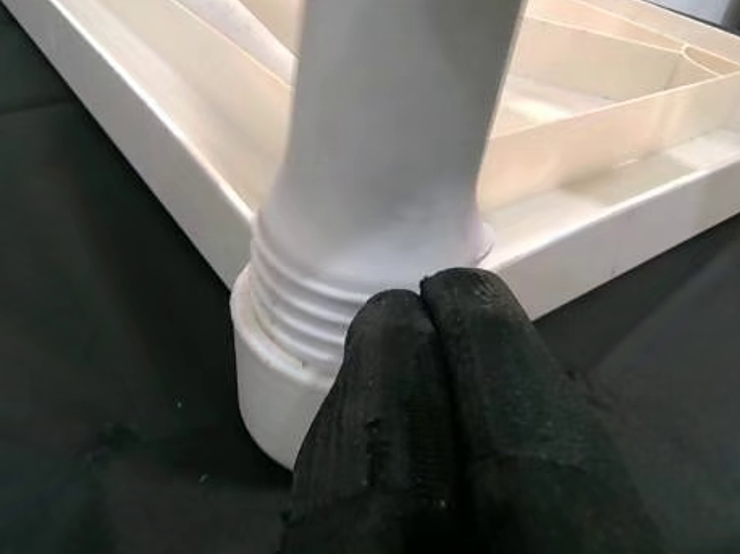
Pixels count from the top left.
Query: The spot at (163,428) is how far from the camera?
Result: From the viewpoint of this photo, the spot at (163,428) is 0.150 meters away.
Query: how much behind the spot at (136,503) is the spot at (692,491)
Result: The depth offset of the spot at (692,491) relative to the spot at (136,503) is 0.026 meters.
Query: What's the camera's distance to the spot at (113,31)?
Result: From the lens, the spot at (113,31) is about 0.314 meters away.
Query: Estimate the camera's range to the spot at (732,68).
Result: The spot at (732,68) lies at roughly 0.339 meters from the camera.
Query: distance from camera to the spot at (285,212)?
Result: Relative to the camera, the spot at (285,212) sits at a depth of 0.112 meters.
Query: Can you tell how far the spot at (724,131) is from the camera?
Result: The range from the camera to the spot at (724,131) is 0.335 meters.
